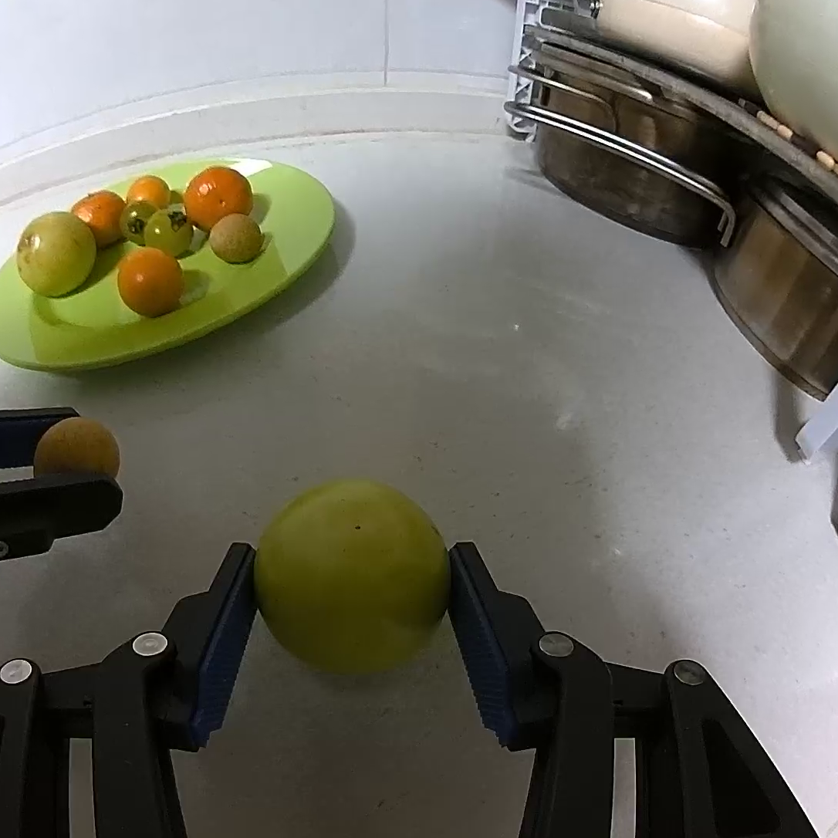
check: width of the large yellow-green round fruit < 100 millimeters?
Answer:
yes
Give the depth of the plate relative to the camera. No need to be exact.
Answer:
212 millimeters
